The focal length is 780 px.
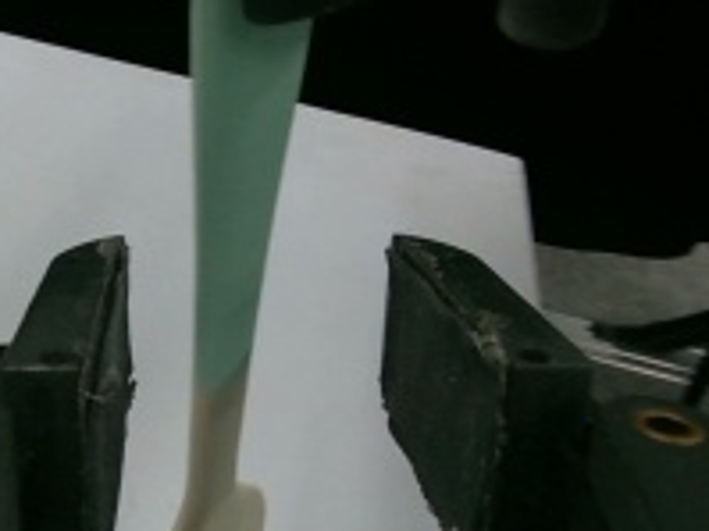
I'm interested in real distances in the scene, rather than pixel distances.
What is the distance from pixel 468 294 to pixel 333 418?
22.3 centimetres

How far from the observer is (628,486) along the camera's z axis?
69mm

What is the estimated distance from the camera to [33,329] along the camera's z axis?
0.077 meters

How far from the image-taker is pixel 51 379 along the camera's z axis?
70 millimetres

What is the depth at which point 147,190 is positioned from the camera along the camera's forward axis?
37.8 centimetres

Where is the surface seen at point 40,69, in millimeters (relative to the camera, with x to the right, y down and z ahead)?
(-188, -119, 437)

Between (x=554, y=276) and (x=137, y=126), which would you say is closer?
(x=137, y=126)

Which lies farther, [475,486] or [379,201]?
[379,201]

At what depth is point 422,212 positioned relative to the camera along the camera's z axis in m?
0.423

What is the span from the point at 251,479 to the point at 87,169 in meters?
0.191

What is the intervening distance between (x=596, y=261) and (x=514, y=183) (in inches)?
47.55

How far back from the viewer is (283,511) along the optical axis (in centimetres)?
26.9

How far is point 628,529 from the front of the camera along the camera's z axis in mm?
66

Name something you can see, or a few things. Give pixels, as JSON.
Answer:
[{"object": "cream blade", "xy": [244, 169]}]

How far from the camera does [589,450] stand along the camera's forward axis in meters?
0.077

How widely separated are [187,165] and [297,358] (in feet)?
0.446

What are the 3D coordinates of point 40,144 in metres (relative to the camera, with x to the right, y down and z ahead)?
(-0.165, -0.064, 0.385)

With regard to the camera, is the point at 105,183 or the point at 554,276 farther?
the point at 554,276
